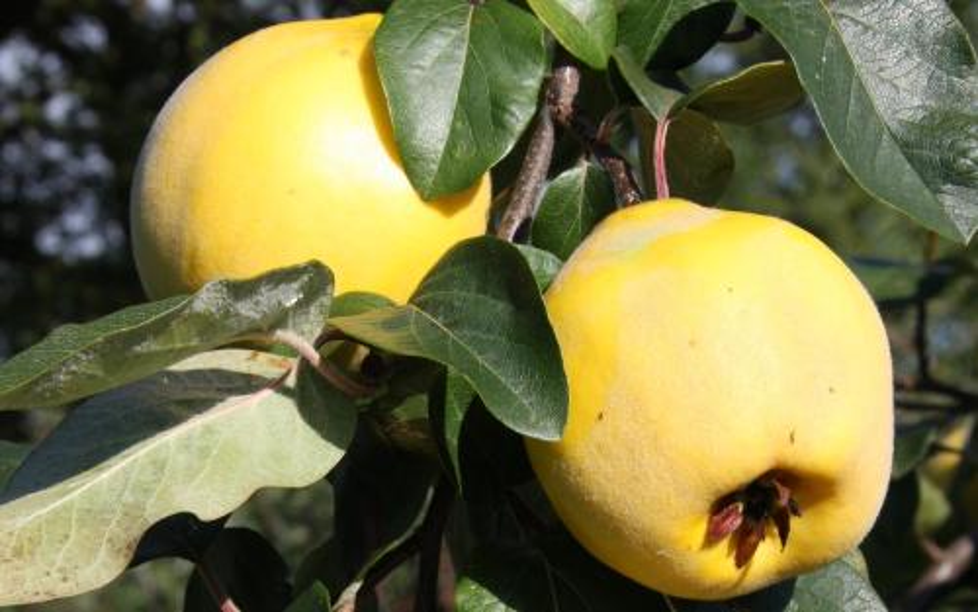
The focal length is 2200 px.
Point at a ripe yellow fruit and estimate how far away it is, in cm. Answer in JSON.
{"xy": [714, 399], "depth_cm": 45.7}
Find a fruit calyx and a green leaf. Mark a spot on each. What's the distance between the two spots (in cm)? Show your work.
Fruit calyx: at (754, 515), depth ≈ 48.1 cm
Green leaf: at (482, 333), depth ≈ 48.8 cm
Difference across the image ≈ 7.2 cm
Depth difference = 48.8 - 48.1 = 0.7 cm
Total distance = √(difference across the image² + depth difference²) = √(7.2² + 0.7²) = 7.2 cm
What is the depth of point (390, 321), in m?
0.491
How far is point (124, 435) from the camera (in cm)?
50.1
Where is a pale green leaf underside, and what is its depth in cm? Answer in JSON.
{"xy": [748, 94], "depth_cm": 56.4}
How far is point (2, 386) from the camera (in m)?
0.460
